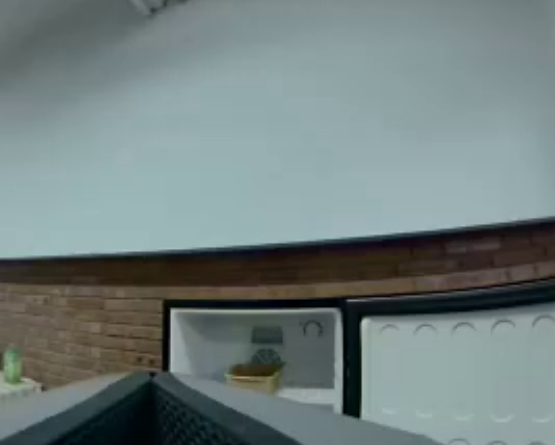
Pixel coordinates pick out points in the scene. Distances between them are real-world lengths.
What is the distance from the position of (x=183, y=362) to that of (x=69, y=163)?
1228 mm

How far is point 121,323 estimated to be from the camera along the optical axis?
1248 millimetres

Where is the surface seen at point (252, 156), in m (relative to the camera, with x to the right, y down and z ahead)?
(-0.092, -0.259, 1.240)

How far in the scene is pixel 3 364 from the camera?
1.22m

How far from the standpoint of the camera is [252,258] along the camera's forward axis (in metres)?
1.27

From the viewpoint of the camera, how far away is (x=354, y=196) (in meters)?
1.17

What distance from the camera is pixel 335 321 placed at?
66.9 cm

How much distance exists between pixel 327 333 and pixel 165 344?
0.42 metres

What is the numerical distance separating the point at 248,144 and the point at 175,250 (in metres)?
0.52

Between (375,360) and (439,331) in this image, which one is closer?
(439,331)

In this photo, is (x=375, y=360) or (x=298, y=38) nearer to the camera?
(x=375, y=360)

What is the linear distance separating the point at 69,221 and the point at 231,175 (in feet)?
2.70

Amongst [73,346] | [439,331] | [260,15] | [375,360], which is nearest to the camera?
[439,331]

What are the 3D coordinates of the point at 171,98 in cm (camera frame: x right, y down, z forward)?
(-46.9, -58.8, 134.7)

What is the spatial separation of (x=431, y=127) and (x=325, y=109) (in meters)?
0.41

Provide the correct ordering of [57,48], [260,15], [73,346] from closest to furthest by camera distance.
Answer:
[73,346] < [260,15] < [57,48]

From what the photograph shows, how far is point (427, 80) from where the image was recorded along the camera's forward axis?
122.7 centimetres

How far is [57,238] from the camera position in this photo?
1.25m

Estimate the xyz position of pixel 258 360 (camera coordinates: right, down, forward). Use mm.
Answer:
(-37, 383, 850)

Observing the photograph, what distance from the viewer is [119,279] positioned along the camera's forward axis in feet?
4.26

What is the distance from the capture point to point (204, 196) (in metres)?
1.23

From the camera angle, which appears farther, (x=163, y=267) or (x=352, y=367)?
(x=163, y=267)

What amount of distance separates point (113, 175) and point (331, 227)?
973mm
